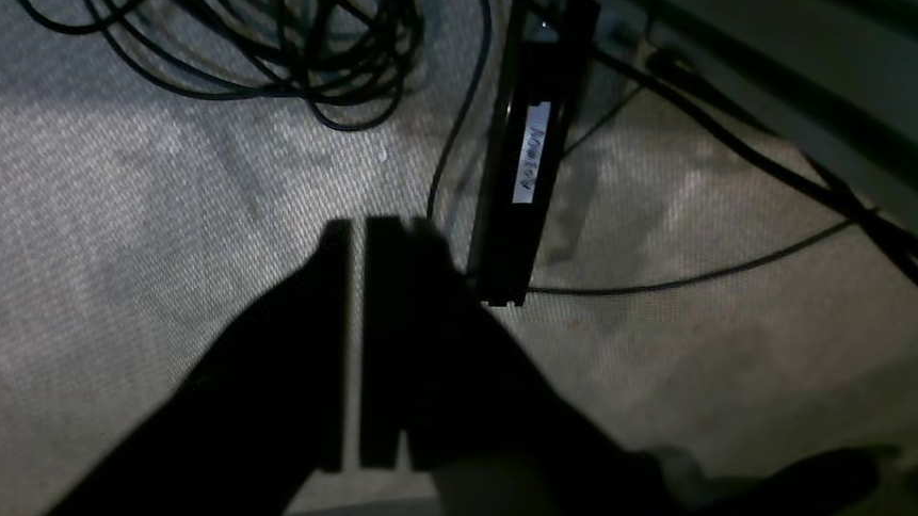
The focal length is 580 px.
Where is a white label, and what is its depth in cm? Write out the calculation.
Position in the image: (535, 124)
Edges: (522, 203), (540, 103)
Size in the image = √((540 - 522)² + (203 - 103)²) = 102 px
Actual size ≈ 10.5 cm
Distance from the camera = focal length × actual size / size in the image = 580 × 10.5 / 102 = 59.7 cm
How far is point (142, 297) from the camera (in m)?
0.796
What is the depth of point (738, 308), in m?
0.812
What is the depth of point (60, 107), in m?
0.642
